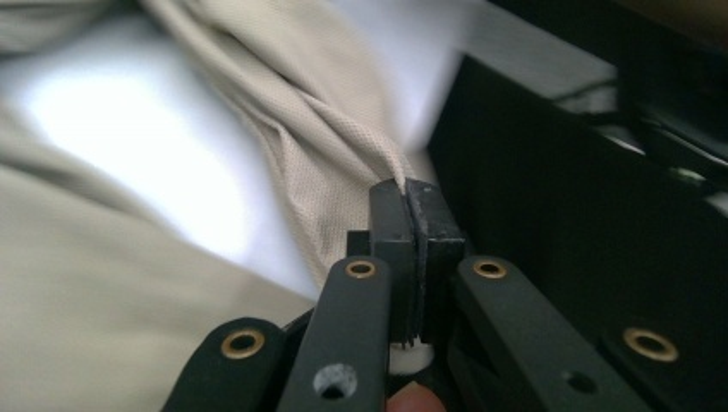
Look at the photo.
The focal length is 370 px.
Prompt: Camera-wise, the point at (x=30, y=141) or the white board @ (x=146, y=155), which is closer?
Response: The point at (x=30, y=141) is closer to the camera.

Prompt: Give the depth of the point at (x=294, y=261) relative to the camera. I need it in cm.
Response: 11.3 cm, roughly.

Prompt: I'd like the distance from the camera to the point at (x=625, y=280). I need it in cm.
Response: 15.0 cm.

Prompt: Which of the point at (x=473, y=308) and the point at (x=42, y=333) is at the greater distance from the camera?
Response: My answer is the point at (x=42, y=333).

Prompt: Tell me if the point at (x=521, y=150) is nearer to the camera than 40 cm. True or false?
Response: true

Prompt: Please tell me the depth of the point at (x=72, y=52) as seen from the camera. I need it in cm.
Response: That's 15.0 cm.

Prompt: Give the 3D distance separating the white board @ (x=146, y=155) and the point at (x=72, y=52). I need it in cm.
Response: It's about 6.0 cm.

